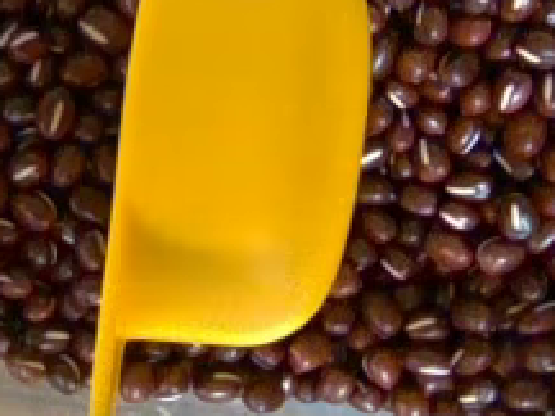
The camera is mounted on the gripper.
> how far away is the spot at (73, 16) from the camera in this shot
Roughly 5.0 inches
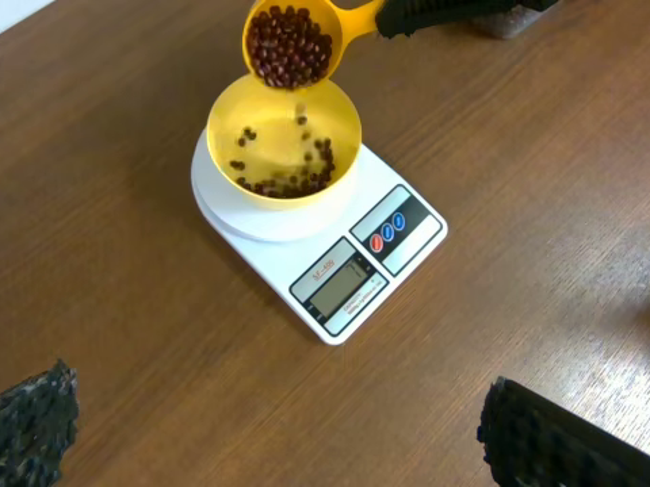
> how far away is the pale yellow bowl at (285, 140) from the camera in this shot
Roughly 15.0 inches
